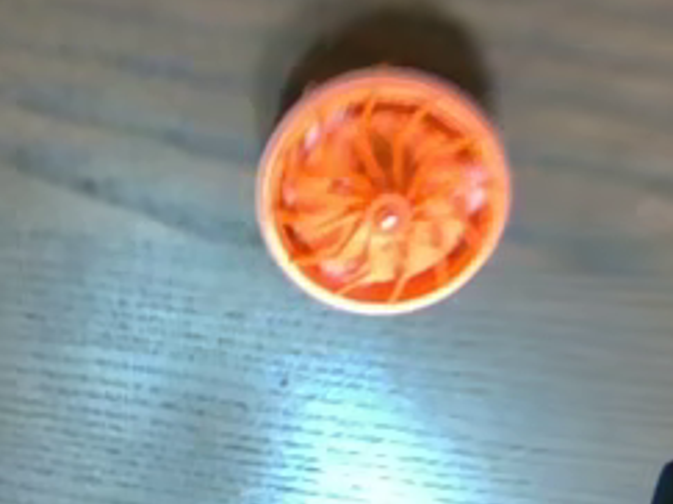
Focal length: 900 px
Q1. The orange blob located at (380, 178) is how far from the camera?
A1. Estimated at 7.3 in.

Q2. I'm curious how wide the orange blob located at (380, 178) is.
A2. It's about 2.0 in across.

